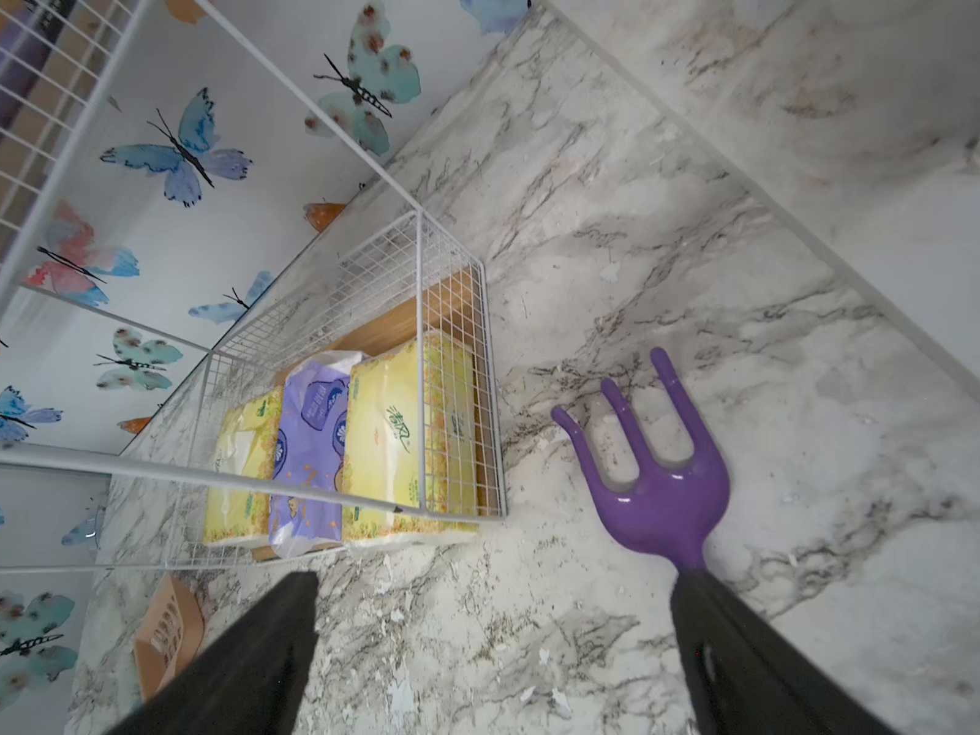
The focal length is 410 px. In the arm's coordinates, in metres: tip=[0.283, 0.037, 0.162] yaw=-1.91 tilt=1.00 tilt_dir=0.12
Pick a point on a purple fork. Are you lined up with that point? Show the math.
Purple fork: at (659, 519)
Where the gripper would land if it went straight down: (655, 573)
Offset right in the picture ~ 0.010 m
Offset up in the picture ~ 0.024 m
Picture right, in the arm's axes = (cos(yaw), sin(yaw)) = (cos(-1.91), sin(-1.91)) = (-0.333, -0.943)
Picture up, in the arm's axes = (-sin(yaw), cos(yaw)) = (0.943, -0.333)
Move = offset right * picture right + offset up * picture up = 0.010 * (-0.333, -0.943) + 0.024 * (0.943, -0.333) = (0.019, -0.017) m
Goal = tip + move = (0.283, 0.037) + (0.019, -0.017) = (0.302, 0.020) m
Length of the move = sqrt(0.019**2 + (-0.017)**2) = 0.025 m
Lined up (within 0.02 m)? 0.025 >= 0.02, so no
